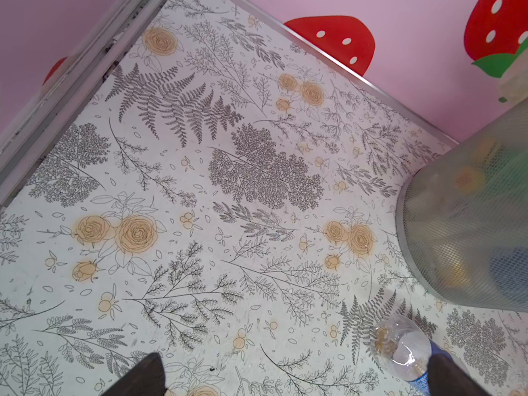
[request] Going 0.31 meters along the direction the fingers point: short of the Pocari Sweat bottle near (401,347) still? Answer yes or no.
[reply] no
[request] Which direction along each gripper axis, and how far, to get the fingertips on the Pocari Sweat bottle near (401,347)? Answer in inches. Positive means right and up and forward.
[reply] (5, -7, 6)
